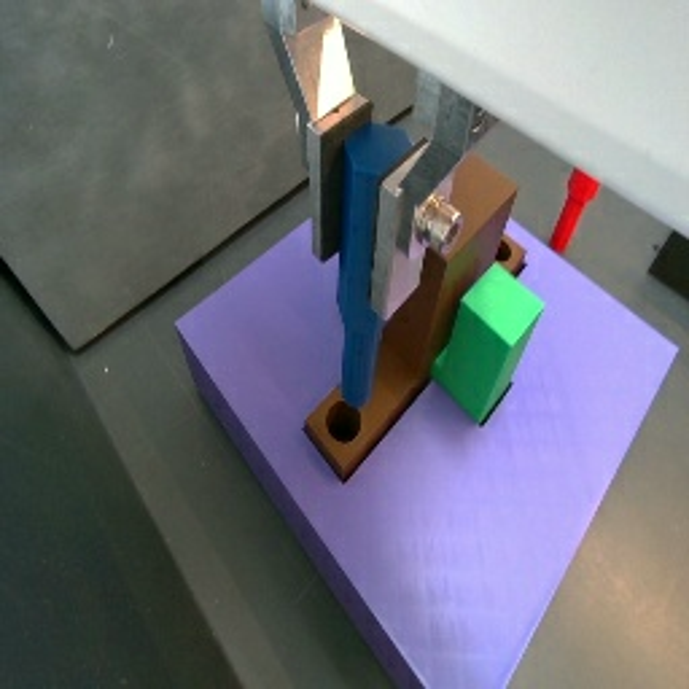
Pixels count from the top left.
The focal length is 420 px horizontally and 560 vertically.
The distance from the camera to the green block seen at 488,353 is 20.8 cm.
The image puts the board seen at 405,348 at a depth of 23.7 cm.
In the comparison between the point at 154,499 and the lavender platform seen at 512,515, the closer to the camera is the lavender platform seen at 512,515.
The camera sees the point at 267,437 at a depth of 23.2 cm.
The image puts the point at 405,566 at a depth of 20.2 cm.
From the viewpoint of this photo, the point at 84,197 is 31.4 cm away.
